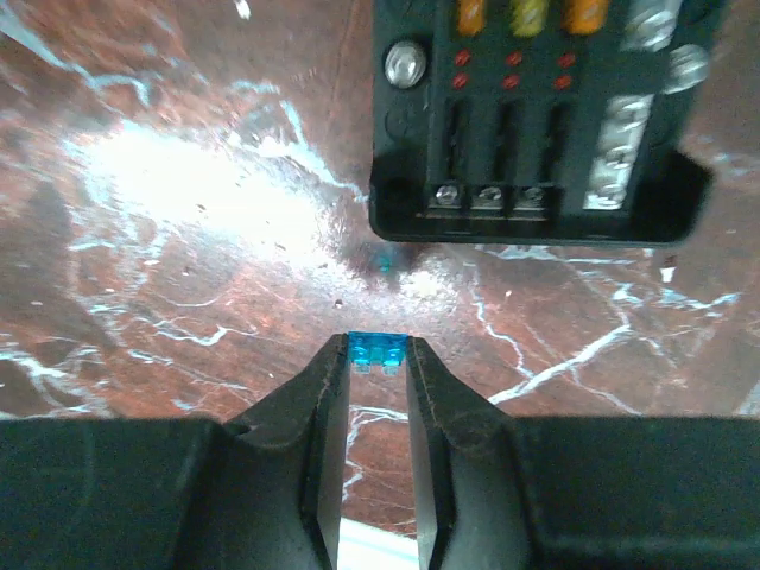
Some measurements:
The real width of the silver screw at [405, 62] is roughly 0.010 m.
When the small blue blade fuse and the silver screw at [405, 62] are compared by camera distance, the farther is the small blue blade fuse.
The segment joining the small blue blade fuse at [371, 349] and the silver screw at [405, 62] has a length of 0.079 m.
